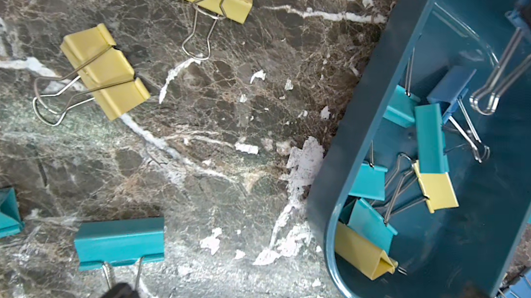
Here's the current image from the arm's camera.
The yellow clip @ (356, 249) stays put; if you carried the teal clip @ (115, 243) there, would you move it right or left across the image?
right
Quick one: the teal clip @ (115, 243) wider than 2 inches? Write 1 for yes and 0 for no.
0
